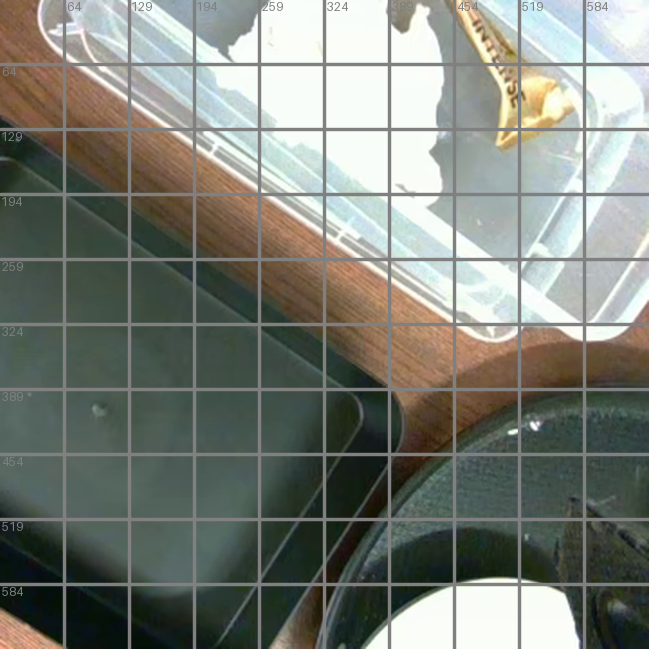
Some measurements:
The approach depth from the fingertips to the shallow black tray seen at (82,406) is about 18.9 centimeters.
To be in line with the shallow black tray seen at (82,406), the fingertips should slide 10.5 centimeters to the left.
